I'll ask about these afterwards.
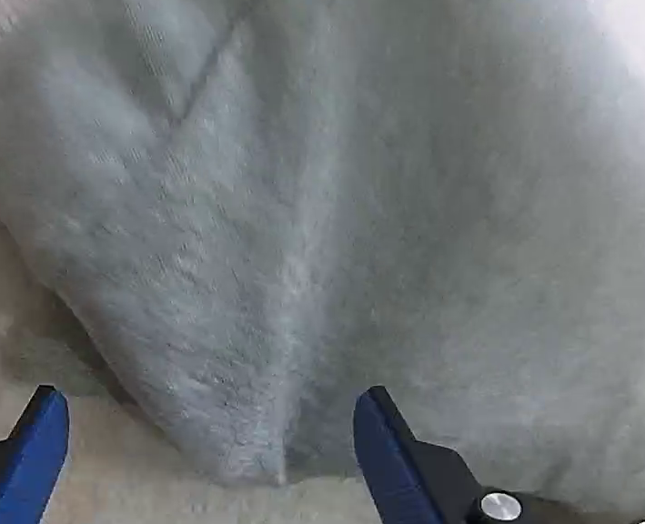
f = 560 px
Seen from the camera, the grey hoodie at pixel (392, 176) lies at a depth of 13.9 cm.
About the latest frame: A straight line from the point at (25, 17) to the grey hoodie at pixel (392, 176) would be 10.3 cm long.
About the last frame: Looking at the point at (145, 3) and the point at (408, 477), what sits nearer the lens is the point at (408, 477).
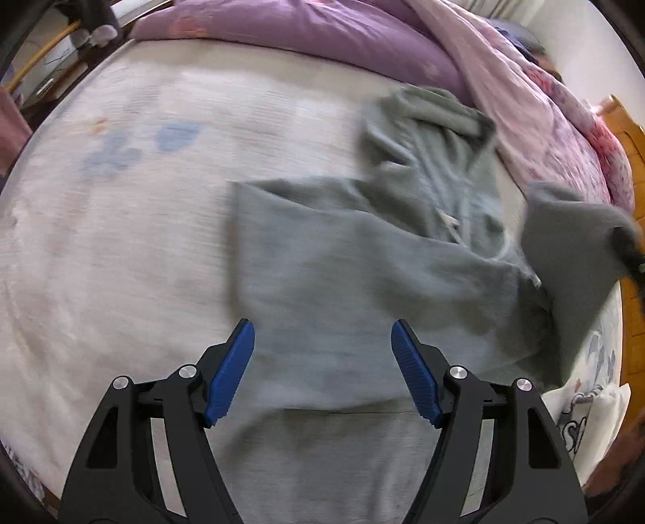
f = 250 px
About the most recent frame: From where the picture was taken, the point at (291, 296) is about 20.4 cm away.
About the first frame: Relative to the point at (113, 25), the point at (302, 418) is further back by 3.6 cm.
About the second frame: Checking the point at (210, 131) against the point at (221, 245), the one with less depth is the point at (221, 245).
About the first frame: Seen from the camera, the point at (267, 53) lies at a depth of 12.3 cm.
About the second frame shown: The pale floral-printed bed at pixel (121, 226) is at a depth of 18.2 cm.
